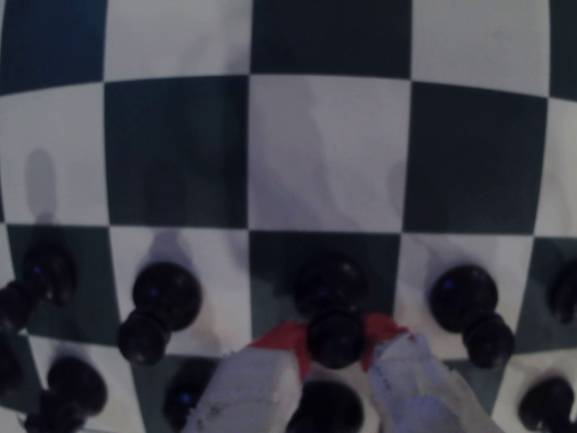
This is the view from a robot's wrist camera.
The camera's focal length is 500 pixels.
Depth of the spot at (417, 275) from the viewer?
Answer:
12.3 cm
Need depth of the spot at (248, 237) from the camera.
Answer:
12.2 cm
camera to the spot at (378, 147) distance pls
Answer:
11.4 cm
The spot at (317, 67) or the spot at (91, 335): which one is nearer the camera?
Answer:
the spot at (317, 67)
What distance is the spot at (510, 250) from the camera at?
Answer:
12.0 cm
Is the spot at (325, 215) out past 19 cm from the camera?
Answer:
no
